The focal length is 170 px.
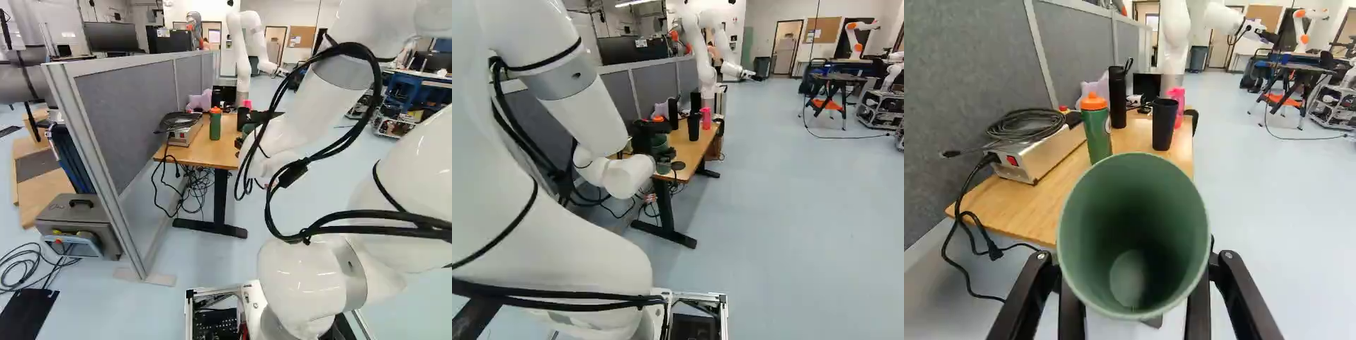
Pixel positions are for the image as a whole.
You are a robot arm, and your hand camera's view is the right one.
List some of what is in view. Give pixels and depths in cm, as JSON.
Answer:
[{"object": "green cup", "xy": [1134, 233], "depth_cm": 18.0}, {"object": "black tumbler", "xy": [1165, 127], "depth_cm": 56.8}]

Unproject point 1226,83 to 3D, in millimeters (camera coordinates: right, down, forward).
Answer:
(2967, -3045, 5444)

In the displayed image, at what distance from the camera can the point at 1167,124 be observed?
56.3 centimetres

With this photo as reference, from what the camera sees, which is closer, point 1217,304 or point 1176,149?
point 1176,149

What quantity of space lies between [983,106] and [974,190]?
0.798ft

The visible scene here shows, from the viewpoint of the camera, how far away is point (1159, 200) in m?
0.130

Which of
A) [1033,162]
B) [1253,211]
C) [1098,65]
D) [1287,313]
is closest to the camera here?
[1033,162]

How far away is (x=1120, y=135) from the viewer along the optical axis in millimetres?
746

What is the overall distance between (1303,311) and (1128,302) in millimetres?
1196

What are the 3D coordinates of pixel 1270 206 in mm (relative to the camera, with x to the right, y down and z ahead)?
(1093, 239, 1360)

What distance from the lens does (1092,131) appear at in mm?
454

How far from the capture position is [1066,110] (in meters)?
0.655

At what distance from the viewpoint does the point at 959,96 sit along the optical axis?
421 mm

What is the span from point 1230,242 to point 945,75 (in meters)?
1.465

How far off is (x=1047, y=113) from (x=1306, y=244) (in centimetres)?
167.3

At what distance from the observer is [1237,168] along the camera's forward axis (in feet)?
5.841

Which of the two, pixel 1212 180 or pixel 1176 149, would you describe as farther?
pixel 1212 180

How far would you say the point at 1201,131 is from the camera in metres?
2.485
